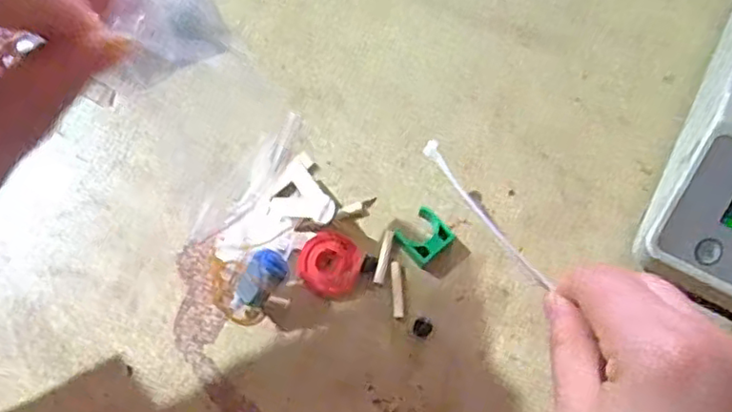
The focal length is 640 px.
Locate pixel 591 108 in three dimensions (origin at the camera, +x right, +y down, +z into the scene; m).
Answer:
(0.134, -0.058, 0.379)

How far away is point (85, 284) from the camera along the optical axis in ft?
1.102

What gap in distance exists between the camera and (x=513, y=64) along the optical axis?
388 millimetres

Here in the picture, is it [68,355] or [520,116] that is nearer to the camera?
[68,355]

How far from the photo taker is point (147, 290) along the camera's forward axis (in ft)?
1.109

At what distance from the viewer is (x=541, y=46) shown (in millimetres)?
394

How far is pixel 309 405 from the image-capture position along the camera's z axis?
319mm

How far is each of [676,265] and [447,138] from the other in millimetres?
138

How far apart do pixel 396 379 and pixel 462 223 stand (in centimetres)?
9.2

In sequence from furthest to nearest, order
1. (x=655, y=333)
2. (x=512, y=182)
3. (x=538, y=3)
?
(x=538, y=3), (x=512, y=182), (x=655, y=333)

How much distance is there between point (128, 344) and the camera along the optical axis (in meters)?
0.328

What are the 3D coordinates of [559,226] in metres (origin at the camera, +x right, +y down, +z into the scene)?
(0.106, 0.011, 0.351)

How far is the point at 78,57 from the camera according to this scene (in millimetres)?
193

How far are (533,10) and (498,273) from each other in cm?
17.2

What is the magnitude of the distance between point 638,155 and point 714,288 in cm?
8.5

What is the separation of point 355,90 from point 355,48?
2.9 centimetres

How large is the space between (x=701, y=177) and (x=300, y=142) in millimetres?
209

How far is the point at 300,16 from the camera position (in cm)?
39.8

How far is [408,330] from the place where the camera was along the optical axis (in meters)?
0.331

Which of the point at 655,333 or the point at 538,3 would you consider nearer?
the point at 655,333

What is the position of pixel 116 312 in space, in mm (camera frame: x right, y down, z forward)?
(-130, 55, 333)

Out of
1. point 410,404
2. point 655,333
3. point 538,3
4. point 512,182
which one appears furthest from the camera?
point 538,3

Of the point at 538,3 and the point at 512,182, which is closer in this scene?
the point at 512,182
